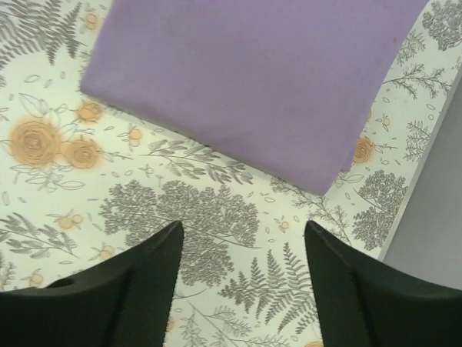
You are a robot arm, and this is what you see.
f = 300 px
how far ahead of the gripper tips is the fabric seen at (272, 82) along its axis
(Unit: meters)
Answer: 0.172
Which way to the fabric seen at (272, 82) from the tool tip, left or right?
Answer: right
